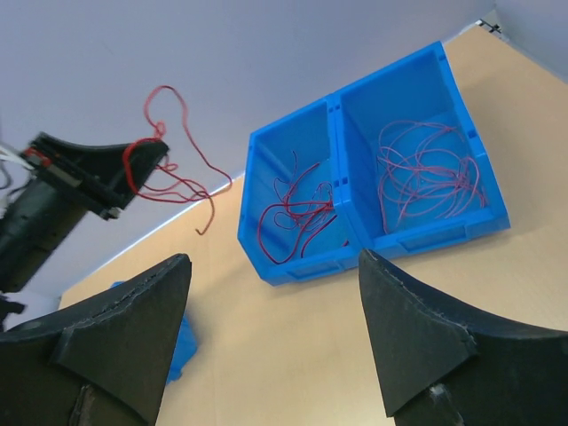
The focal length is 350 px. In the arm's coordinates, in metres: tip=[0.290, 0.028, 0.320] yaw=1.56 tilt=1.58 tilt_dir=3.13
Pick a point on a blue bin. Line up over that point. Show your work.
Blue bin: pixel (414, 89)
Going straight down, the gripper lands at: (453, 398)
Error right in the image ~ 0.080 m (as if seen from straight overhead; perspective puts the point's pixel left of the landing spot)
Error up in the image ~ 0.362 m
Image right, in the arm's axes = (cos(yaw), sin(yaw)) = (cos(1.56), sin(1.56)) = (0.011, 1.000)
Image up, in the arm's axes = (-sin(yaw), cos(yaw)) = (-1.000, 0.011)
Move = error right * image right + error up * image up = 0.080 * (0.011, 1.000) + 0.362 * (-1.000, 0.011) = (-0.361, 0.084) m
Target = tip + move = (0.290, 0.028) + (-0.361, 0.084) = (-0.071, 0.112) m
Distance to move = sqrt((-0.361)**2 + 0.084**2) = 0.371 m
Lined up before the move (within 0.02 m)? 0.371 >= 0.02, so no
